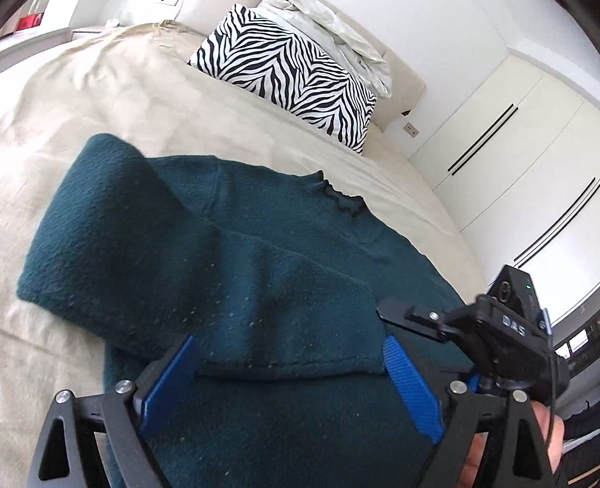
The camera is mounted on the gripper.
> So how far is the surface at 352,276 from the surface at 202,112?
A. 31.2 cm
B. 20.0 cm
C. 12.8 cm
A
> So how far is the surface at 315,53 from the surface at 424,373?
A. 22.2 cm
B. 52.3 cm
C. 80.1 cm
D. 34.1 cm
C
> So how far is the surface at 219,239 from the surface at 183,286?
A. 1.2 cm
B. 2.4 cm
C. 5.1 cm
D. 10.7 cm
C
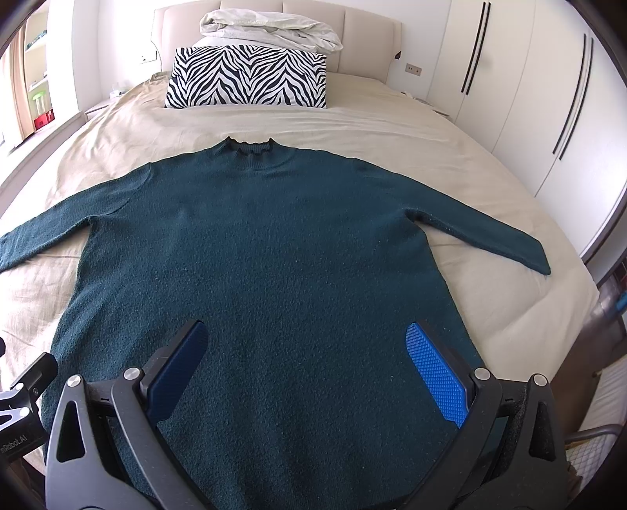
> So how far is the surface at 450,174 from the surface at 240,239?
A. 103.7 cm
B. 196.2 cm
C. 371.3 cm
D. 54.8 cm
D
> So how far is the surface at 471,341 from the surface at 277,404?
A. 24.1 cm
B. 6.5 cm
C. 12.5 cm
A
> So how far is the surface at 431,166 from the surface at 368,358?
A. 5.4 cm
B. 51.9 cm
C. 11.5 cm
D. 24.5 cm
B
